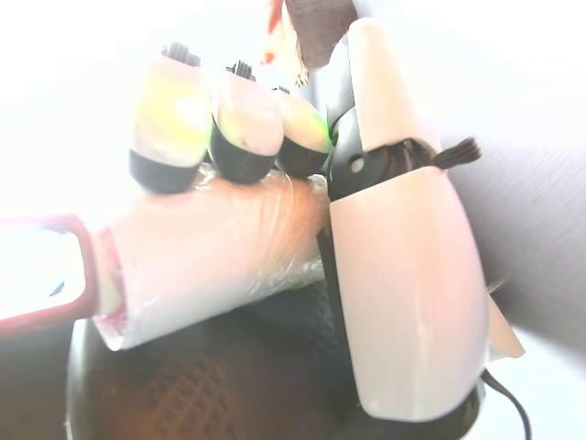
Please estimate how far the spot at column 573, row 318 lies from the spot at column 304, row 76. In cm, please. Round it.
24

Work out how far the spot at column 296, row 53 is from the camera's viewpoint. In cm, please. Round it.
23

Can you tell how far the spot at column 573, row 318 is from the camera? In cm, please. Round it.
13

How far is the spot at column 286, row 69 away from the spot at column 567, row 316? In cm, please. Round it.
25

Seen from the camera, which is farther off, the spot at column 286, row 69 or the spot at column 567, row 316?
spot at column 286, row 69

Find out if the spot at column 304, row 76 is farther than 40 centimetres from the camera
no

